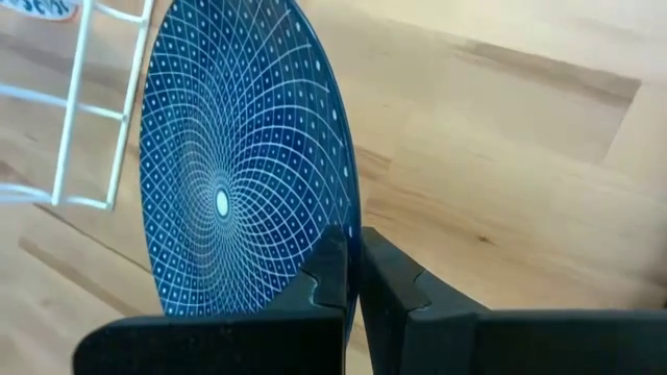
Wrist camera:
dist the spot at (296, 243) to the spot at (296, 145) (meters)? 0.042 m
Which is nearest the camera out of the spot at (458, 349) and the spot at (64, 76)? the spot at (458, 349)
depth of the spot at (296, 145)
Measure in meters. 0.144 m
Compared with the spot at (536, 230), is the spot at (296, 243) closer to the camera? yes
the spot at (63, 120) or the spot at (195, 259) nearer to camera the spot at (195, 259)
